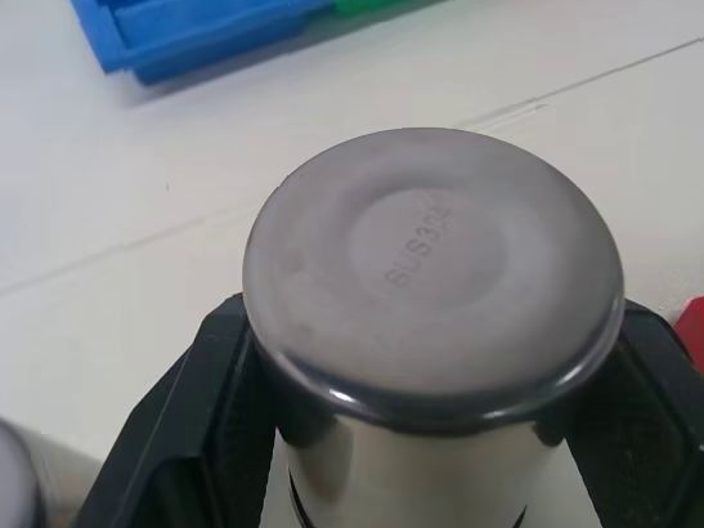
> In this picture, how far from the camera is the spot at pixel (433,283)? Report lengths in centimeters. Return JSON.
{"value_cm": 6.4}
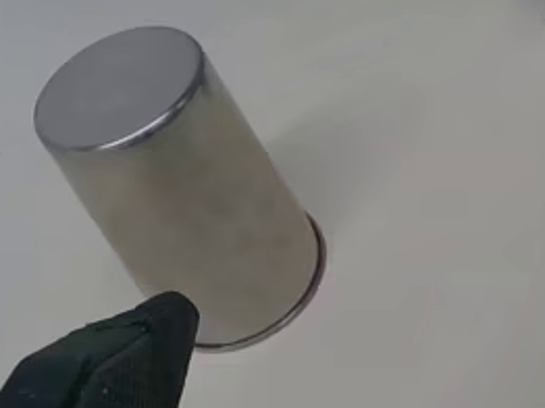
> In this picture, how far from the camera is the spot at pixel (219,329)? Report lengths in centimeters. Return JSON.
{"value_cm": 24.6}
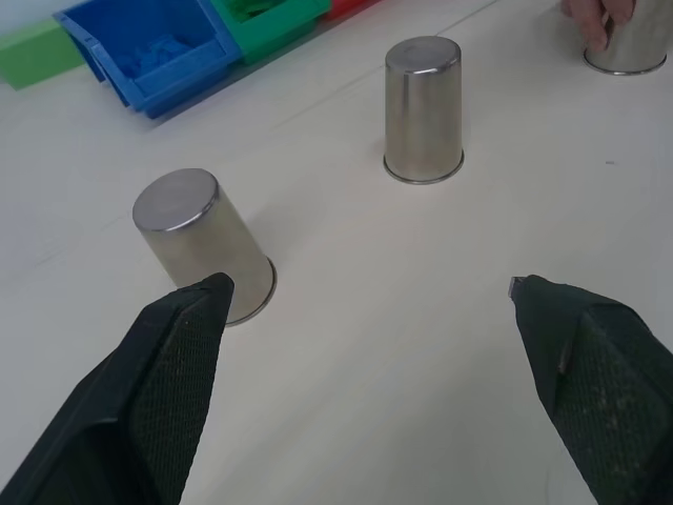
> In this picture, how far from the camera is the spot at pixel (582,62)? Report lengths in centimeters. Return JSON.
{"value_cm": 34.4}
